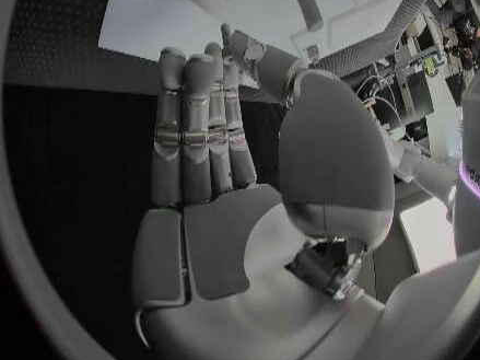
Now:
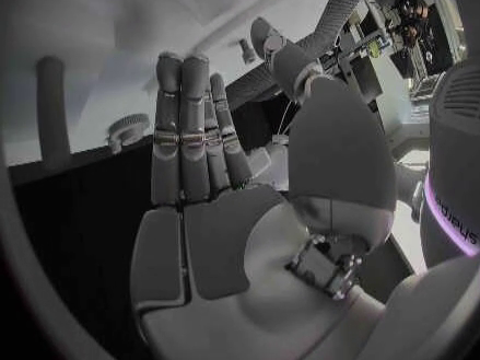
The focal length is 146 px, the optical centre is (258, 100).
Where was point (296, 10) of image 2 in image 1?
[379, 12]
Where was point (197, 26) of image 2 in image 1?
[339, 7]
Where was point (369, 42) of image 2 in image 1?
[424, 57]
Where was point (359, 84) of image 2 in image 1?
[412, 99]
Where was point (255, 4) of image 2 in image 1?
[364, 4]
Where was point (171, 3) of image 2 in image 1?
out of view
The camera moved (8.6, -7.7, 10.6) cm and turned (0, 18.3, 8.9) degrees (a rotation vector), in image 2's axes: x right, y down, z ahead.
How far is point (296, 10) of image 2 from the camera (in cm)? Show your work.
Match in image 1: (379, 12)
Lens distortion: too large to triangulate
Depth by eye: about 15.4 cm
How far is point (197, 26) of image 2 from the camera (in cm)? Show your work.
Match in image 1: (339, 7)
Lens distortion: too large to triangulate
Depth by eye: about 10.0 cm
